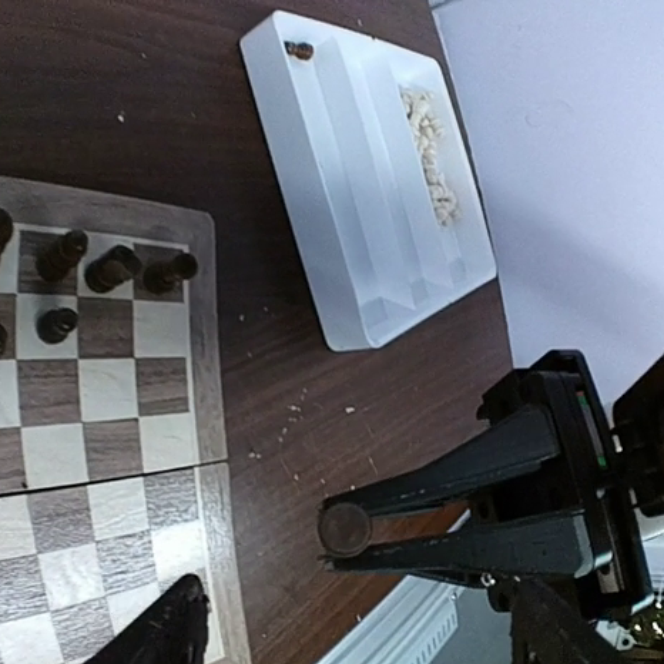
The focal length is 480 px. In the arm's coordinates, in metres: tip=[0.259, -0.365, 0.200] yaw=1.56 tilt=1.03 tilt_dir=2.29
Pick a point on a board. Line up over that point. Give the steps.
Board: at (60, 478)
Spot straight below the gripper: (90, 506)
Error right in the image ≈ -0.015 m
Error up in the image ≈ 0.013 m
Image right, in the arm's axes = (cos(yaw), sin(yaw)) = (cos(1.56), sin(1.56)) = (0.011, 1.000)
Image up, in the arm's axes = (-sin(yaw), cos(yaw)) = (-1.000, 0.011)
Move = error right · image right + error up · image up = -0.015 · (0.011, 1.000) + 0.013 · (-1.000, 0.011) = (-0.013, -0.015) m
Goal = tip + move = (0.259, -0.365) + (-0.013, -0.015) = (0.246, -0.380) m
Distance to move = √((-0.013)² + (-0.015)²) = 0.01985 m
Lined up before moving (within 0.02 m)? 0.01985 < 0.02, so yes
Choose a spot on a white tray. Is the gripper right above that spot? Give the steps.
White tray: at (386, 267)
Spot straight below the gripper: (90, 506)
Error right in the image ≈ 0.253 m
Error up in the image ≈ 0.193 m
Image right, in the arm's axes = (cos(yaw), sin(yaw)) = (cos(1.56), sin(1.56)) = (0.011, 1.000)
Image up, in the arm's axes = (-sin(yaw), cos(yaw)) = (-1.000, 0.011)
Move = error right · image right + error up · image up = 0.253 · (0.011, 1.000) + 0.193 · (-1.000, 0.011) = (-0.190, 0.255) m
Goal = tip + move = (0.259, -0.365) + (-0.190, 0.255) = (0.069, -0.110) m
Distance to move = √((-0.190)² + 0.255²) = 0.318 m
Lined up (within 0.02 m)? 0.318 ≥ 0.02, so no
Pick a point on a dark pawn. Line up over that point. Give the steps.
Dark pawn: at (161, 277)
Spot straight below the gripper: (90, 506)
Error right in the image ≈ 0.024 m
Error up in the image ≈ 0.113 m
Image right, in the arm's axes = (cos(yaw), sin(yaw)) = (cos(1.56), sin(1.56)) = (0.011, 1.000)
Image up, in the arm's axes = (-sin(yaw), cos(yaw)) = (-1.000, 0.011)
Move = error right · image right + error up · image up = 0.024 · (0.011, 1.000) + 0.113 · (-1.000, 0.011) = (-0.113, 0.025) m
Goal = tip + move = (0.259, -0.365) + (-0.113, 0.025) = (0.146, -0.340) m
Distance to move = √((-0.113)² + 0.025²) = 0.116 m
Lined up before moving (within 0.02 m)? 0.116 ≥ 0.02, so no
